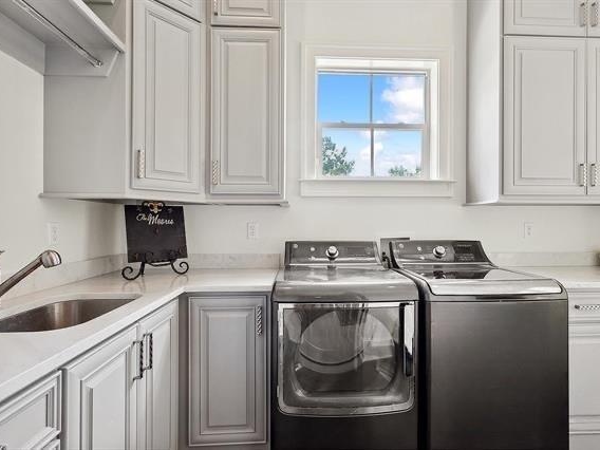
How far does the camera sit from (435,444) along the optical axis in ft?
5.81

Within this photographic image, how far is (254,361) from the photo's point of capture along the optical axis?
1.93 meters

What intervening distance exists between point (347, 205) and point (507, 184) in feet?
3.13

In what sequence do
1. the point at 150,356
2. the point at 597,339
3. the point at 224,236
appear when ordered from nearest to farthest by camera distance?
the point at 150,356 → the point at 597,339 → the point at 224,236

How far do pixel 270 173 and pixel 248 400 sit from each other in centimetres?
117

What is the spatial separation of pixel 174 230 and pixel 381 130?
1.51 metres

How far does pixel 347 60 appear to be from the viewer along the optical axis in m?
2.64

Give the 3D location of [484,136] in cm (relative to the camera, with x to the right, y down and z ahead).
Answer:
(113, -54, 242)

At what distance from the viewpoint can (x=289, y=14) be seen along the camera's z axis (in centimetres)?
259

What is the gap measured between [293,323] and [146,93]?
1265 mm

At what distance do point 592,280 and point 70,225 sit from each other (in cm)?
262

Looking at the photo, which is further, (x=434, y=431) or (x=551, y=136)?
(x=551, y=136)

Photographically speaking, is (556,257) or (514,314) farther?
(556,257)

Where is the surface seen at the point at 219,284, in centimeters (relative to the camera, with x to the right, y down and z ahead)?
(-38, 28, 193)

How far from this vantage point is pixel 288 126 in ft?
8.47

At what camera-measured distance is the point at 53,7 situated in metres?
1.42

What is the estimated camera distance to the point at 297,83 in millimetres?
2576

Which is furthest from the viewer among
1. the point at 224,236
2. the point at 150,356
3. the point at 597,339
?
the point at 224,236

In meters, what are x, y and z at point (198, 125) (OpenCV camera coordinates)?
(-0.54, -0.53, 2.15)

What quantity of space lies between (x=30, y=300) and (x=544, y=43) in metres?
2.85

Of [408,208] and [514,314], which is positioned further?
[408,208]

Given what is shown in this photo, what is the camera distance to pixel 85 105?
180 centimetres

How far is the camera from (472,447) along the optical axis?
1.78 m
